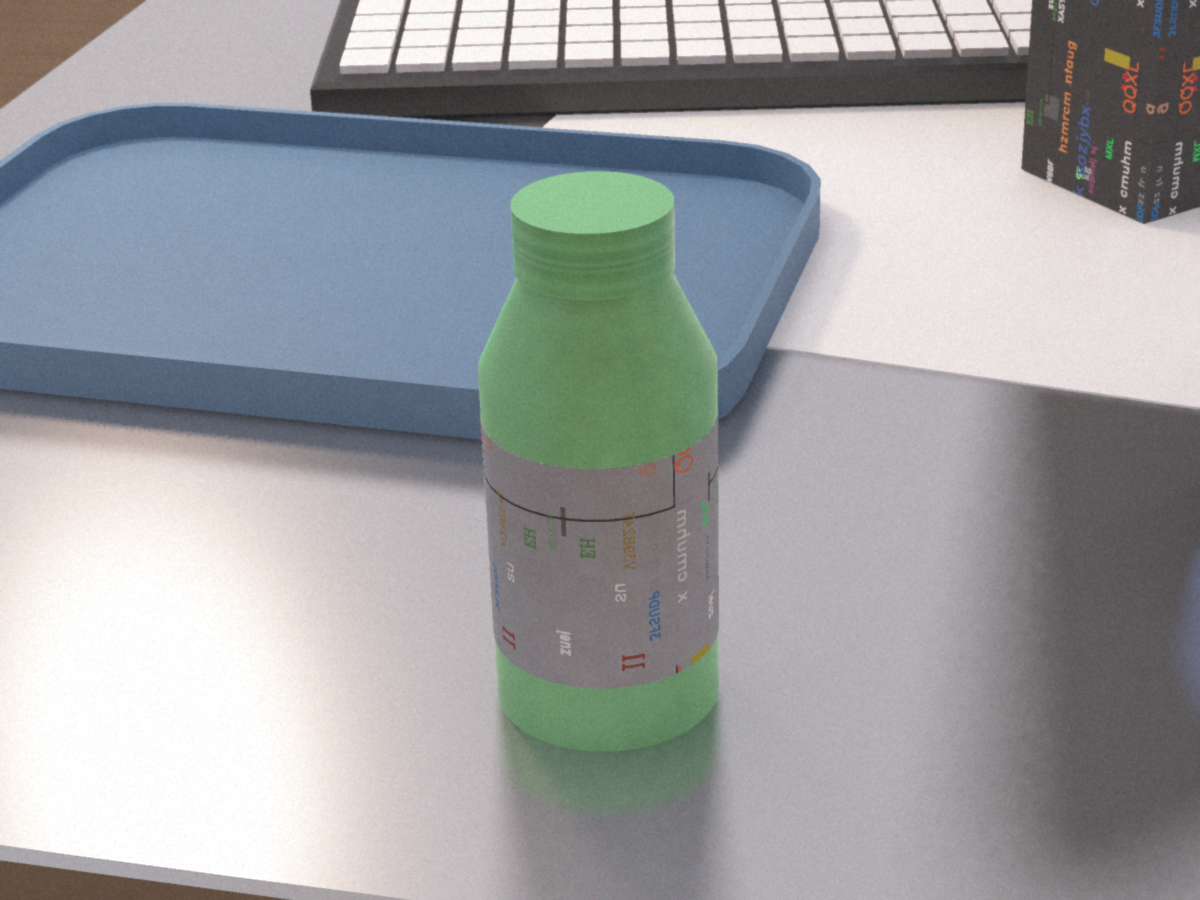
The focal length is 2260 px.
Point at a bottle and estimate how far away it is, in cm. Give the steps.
Location: (601, 472)
Opposite edges: (593, 172), (605, 750)
Apparent span = sqrt((605 - 593)^2 + (750 - 172)^2) = 578 px
Actual span ≈ 11.3 cm
Depth = focal length * actual span / apparent span = 2260 * 11.3 / 578 = 44.2 cm
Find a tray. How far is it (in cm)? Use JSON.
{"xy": [342, 256], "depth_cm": 65.4}
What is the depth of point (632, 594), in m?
0.427
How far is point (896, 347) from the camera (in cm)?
59.8
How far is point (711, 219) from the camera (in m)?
0.670
